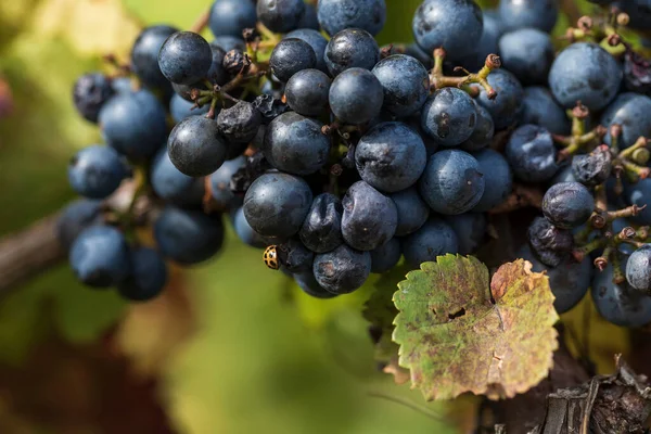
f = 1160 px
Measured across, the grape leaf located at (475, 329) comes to 0.031 m.
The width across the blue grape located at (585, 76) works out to 0.015 m.
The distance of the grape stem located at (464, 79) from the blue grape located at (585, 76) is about 0.031 m.
